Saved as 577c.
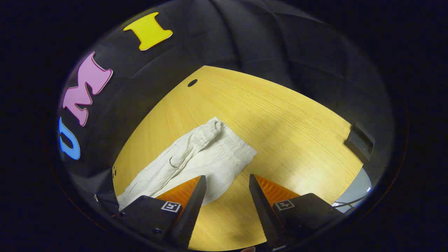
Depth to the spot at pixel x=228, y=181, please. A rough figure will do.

I'd say 162 mm.

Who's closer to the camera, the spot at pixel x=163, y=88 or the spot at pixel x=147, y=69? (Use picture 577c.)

The spot at pixel x=147, y=69.

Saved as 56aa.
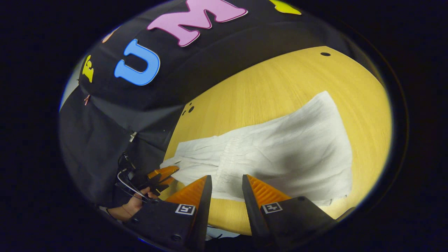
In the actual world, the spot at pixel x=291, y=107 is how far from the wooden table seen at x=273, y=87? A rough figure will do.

The distance is about 128 mm.

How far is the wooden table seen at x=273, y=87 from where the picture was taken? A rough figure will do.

Approximately 339 mm.

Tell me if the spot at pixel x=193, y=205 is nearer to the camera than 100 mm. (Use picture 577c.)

yes

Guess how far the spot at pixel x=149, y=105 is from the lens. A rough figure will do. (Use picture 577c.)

Estimated at 476 mm.

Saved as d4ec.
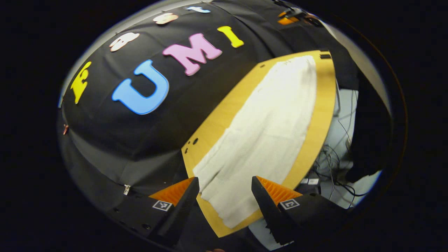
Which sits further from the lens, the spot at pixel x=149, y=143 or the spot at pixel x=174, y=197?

The spot at pixel x=149, y=143 is more distant.

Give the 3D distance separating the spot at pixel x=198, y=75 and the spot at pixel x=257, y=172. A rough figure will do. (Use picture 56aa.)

Roughly 598 mm in a straight line.

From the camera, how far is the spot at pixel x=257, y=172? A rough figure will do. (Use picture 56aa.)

Somewhere near 208 mm.

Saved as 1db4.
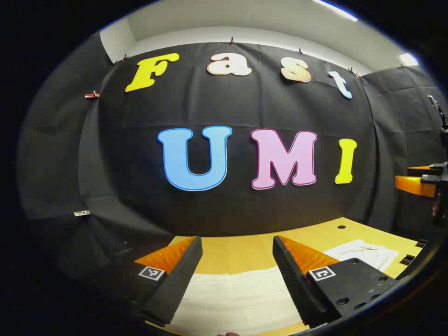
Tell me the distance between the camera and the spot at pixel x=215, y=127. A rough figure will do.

It's about 549 mm away.

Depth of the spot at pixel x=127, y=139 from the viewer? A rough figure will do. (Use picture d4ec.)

Somewhere near 449 mm.

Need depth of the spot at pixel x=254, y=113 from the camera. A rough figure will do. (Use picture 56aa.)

About 340 mm from the camera.

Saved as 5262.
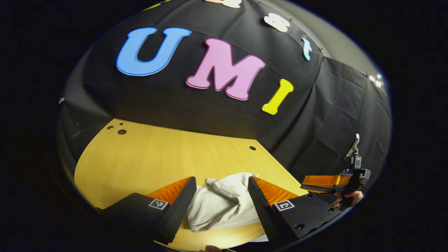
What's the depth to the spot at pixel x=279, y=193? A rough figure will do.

It's roughly 87 mm from the lens.

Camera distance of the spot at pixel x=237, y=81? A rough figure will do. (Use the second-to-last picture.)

532 mm, roughly.

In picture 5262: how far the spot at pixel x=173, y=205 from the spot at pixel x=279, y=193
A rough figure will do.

Roughly 103 mm.

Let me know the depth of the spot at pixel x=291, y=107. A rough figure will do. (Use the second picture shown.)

It's about 258 mm away.

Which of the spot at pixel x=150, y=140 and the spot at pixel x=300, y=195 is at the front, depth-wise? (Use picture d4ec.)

The spot at pixel x=300, y=195, it seems.

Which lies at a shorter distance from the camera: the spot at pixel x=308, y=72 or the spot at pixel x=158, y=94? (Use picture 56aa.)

Pretty sure it's the spot at pixel x=308, y=72.

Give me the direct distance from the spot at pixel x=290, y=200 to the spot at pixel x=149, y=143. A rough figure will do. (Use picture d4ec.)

It comes to 676 mm.

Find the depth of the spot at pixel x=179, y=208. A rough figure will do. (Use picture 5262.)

It's roughly 68 mm from the lens.

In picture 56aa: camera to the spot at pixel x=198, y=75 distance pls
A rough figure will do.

555 mm or so.

